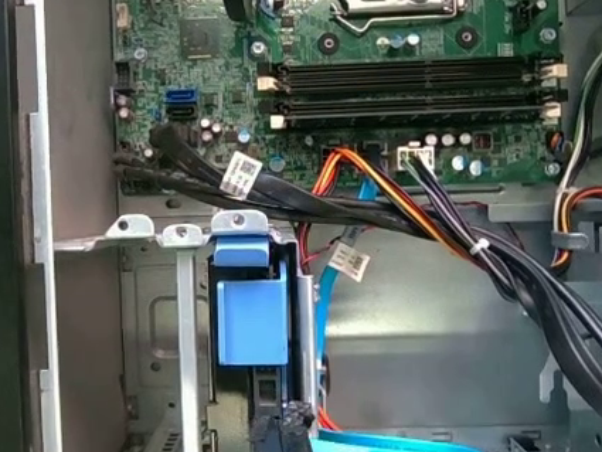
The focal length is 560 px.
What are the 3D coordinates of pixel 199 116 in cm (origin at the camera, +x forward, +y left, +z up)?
(30.7, 5.7, 6.1)

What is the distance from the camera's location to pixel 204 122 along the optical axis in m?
0.304

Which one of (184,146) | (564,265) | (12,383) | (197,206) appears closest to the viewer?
(12,383)

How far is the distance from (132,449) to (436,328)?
0.187 m

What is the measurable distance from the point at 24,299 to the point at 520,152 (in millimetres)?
265

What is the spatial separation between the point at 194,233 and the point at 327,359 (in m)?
0.186

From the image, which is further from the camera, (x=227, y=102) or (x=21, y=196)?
(x=227, y=102)

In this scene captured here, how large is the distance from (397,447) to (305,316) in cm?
6.0

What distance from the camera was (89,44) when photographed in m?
0.263

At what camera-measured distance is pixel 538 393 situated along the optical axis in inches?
13.33

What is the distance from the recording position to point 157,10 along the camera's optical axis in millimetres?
306

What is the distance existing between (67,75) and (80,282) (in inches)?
3.60

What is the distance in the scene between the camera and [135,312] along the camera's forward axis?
0.320 meters

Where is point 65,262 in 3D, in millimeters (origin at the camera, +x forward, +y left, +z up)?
(230, 100, -16)

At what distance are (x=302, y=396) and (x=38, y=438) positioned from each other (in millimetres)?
82

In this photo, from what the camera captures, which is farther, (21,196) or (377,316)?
(377,316)

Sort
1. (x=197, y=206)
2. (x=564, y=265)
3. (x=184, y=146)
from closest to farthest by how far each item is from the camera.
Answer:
(x=184, y=146)
(x=564, y=265)
(x=197, y=206)

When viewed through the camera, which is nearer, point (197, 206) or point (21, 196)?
point (21, 196)

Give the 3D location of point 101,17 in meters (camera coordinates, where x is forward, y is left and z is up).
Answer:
(0.286, 0.106, 0.110)

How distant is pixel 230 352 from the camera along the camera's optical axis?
0.171 meters

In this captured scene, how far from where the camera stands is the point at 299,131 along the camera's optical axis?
308mm

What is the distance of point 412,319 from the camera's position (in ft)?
1.098

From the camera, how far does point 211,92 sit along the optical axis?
0.307m
